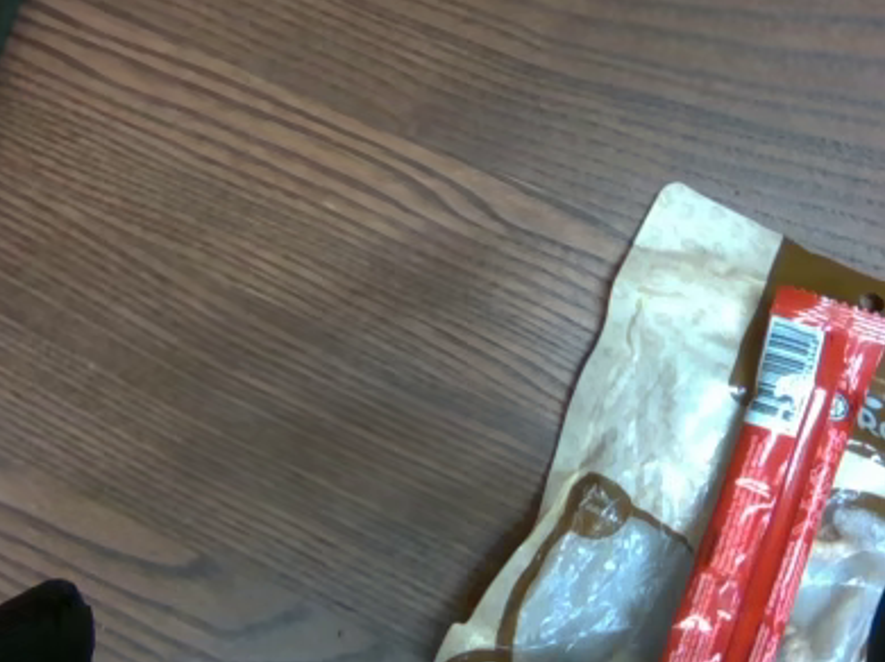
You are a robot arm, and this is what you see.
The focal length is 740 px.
Only counting the approach direction, the red stick-shaped packet @ column 827, row 338 is forward of the fingertip plane by 12.3 centimeters.
The TCP must translate sideways to align with the red stick-shaped packet @ column 827, row 338, by 10.3 centimeters right.
